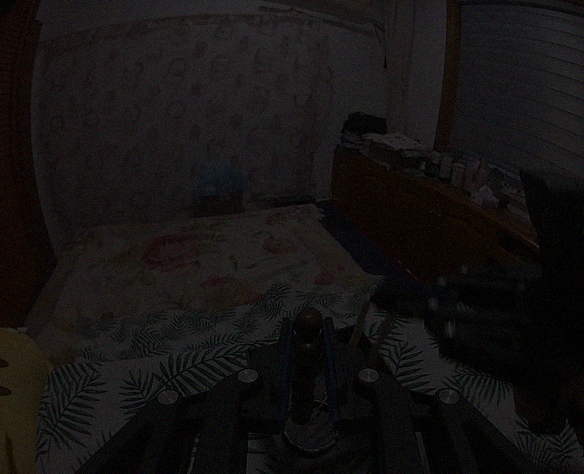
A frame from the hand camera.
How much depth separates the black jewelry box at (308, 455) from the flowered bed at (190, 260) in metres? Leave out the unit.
0.780
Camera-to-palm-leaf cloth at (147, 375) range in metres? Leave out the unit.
0.244
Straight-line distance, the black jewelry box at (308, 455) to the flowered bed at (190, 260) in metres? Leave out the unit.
0.888
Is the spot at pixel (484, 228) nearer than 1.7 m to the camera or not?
yes
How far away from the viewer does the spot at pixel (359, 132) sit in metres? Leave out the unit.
1.945
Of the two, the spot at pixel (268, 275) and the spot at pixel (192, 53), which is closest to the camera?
spot at pixel (268, 275)
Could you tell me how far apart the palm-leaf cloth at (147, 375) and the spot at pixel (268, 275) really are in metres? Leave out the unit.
0.678
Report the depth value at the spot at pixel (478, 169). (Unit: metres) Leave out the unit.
1.216
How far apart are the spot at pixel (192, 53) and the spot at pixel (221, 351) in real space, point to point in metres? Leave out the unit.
1.941
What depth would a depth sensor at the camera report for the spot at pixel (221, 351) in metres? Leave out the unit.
0.289
